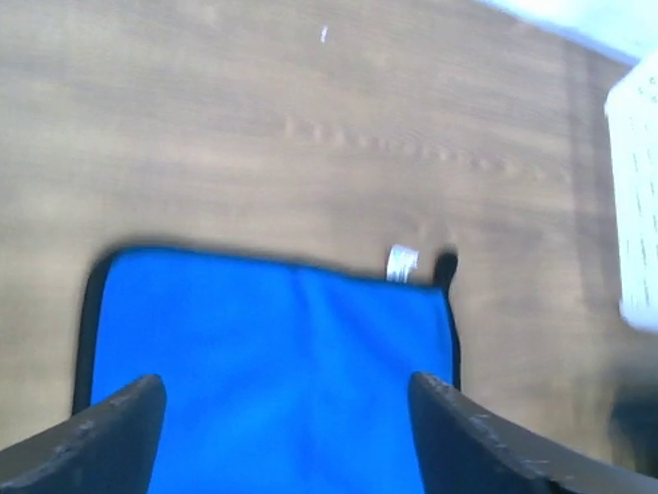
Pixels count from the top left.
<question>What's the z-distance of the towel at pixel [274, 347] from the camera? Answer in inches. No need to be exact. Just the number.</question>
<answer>14</answer>
